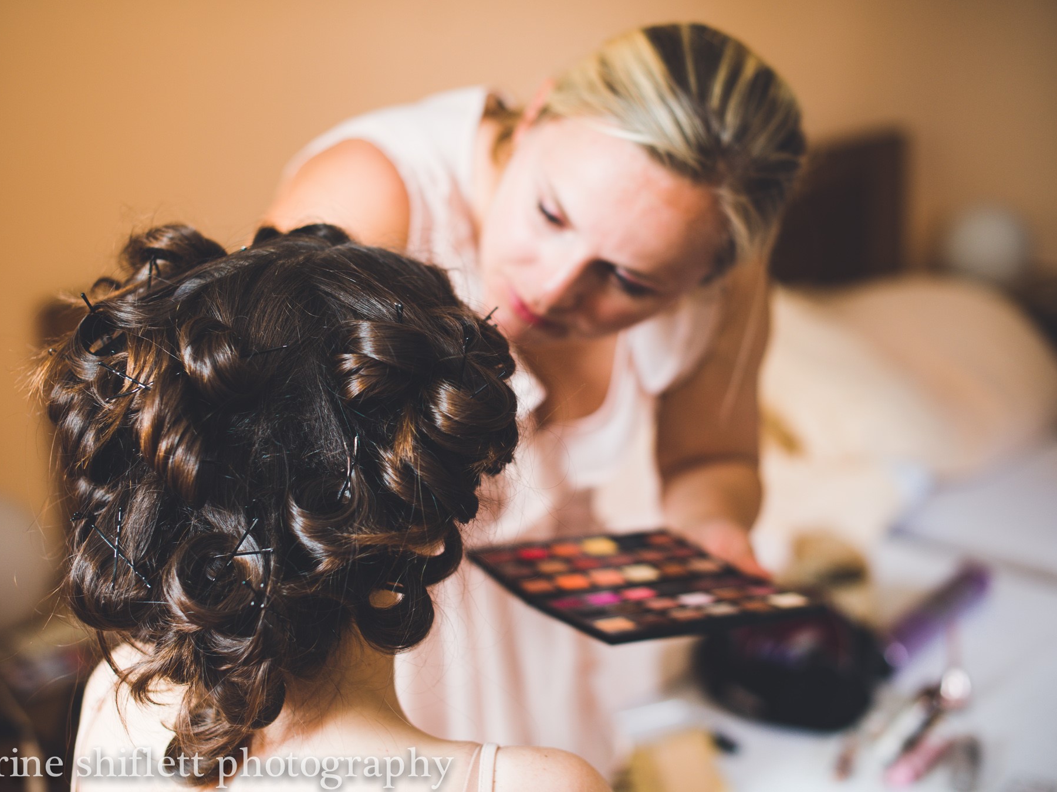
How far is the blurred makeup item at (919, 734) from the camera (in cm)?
116.9
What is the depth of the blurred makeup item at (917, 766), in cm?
111.4
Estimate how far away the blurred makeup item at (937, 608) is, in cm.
141.3
